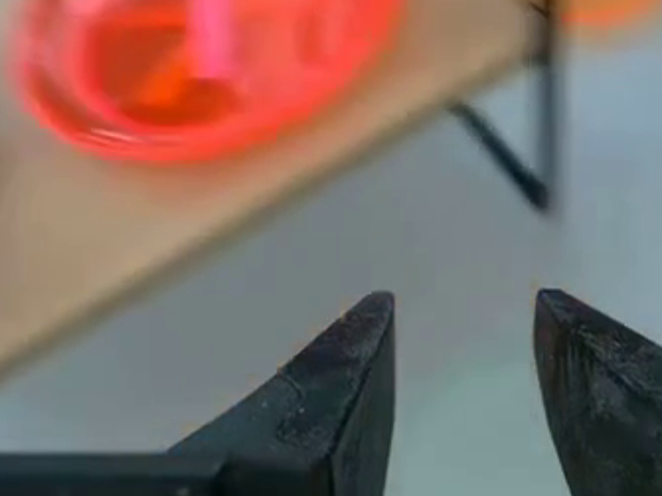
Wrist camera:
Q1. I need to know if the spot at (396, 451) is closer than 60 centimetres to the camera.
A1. Yep.

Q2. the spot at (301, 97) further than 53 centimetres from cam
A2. Nope.

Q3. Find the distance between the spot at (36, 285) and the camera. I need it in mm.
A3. 237 millimetres.

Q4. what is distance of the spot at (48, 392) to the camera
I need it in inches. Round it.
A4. 15 inches.

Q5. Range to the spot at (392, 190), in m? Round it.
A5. 0.38 metres.

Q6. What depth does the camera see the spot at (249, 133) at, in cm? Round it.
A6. 23 centimetres.

